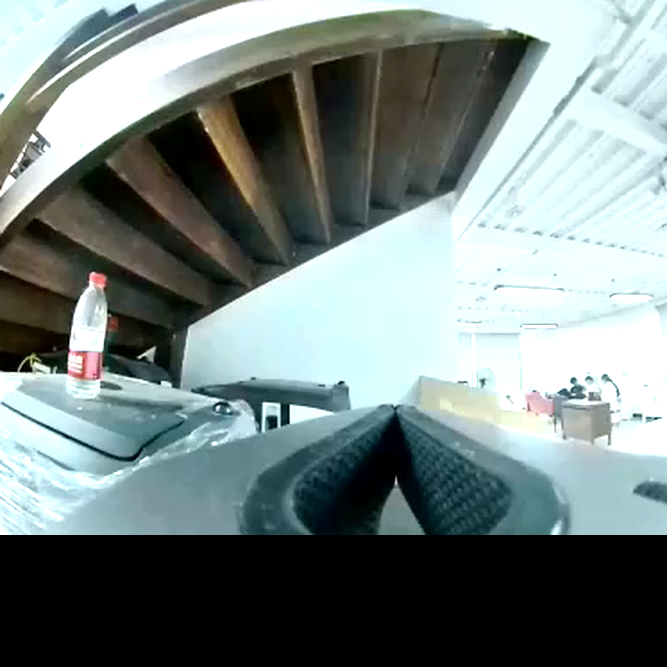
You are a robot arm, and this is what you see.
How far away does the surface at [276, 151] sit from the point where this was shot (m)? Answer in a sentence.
The image puts the surface at [276, 151] at a depth of 0.96 metres.

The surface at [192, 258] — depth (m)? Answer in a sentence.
In camera coordinates, the surface at [192, 258] has a depth of 1.25 metres.

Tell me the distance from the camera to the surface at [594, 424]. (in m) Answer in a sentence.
In camera coordinates, the surface at [594, 424] has a depth of 2.48 metres.

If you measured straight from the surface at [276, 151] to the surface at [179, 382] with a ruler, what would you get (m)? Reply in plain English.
Straight-line distance, the surface at [276, 151] to the surface at [179, 382]: 1.57 metres.

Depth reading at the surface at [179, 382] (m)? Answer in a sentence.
Looking through the camera, the surface at [179, 382] is about 1.64 metres away.

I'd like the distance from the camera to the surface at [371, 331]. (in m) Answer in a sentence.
The depth of the surface at [371, 331] is 1.59 metres.

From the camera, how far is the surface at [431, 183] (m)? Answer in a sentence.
Looking through the camera, the surface at [431, 183] is about 1.65 metres away.

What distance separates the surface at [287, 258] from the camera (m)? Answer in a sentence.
The image puts the surface at [287, 258] at a depth of 1.61 metres.

